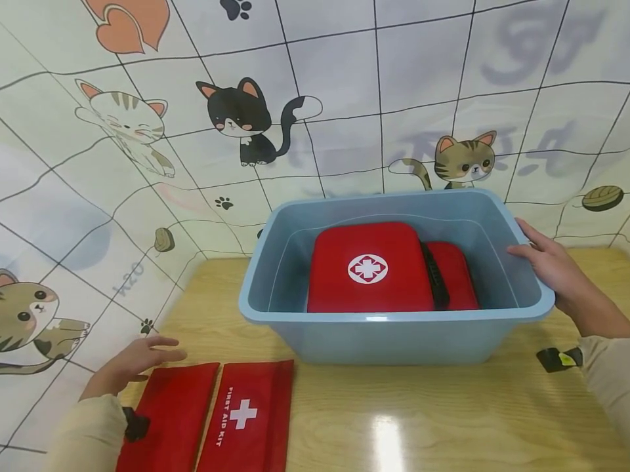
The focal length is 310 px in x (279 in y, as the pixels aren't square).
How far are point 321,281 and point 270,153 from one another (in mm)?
269

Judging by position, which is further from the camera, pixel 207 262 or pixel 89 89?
pixel 207 262

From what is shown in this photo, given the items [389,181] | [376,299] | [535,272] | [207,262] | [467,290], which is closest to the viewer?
[535,272]

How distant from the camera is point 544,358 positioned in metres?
0.369

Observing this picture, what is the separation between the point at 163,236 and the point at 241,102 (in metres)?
0.383

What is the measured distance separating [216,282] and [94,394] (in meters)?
0.361

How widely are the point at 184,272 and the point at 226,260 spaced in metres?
0.103

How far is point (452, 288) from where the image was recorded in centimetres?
51.9

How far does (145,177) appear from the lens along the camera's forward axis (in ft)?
2.078

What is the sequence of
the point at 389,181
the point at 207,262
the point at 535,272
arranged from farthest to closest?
the point at 207,262
the point at 389,181
the point at 535,272

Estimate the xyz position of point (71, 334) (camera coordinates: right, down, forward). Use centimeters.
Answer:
(-38.0, 17.3, 52.0)

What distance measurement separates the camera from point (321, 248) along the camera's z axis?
0.579 m

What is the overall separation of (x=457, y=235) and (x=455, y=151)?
7.19 inches

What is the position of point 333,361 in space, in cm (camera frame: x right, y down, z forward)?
(3.3, 24.9, 55.4)

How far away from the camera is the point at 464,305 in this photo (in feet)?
1.636

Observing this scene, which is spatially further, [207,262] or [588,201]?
[207,262]

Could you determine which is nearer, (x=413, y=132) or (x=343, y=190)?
(x=413, y=132)

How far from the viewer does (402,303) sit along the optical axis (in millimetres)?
455

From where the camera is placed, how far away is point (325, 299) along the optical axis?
0.491 meters

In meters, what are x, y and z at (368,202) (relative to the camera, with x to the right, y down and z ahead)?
(0.102, -0.071, 0.583)

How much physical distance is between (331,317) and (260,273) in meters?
0.150

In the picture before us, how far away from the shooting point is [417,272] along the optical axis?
49.8 centimetres

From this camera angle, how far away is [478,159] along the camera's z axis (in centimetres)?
53.8
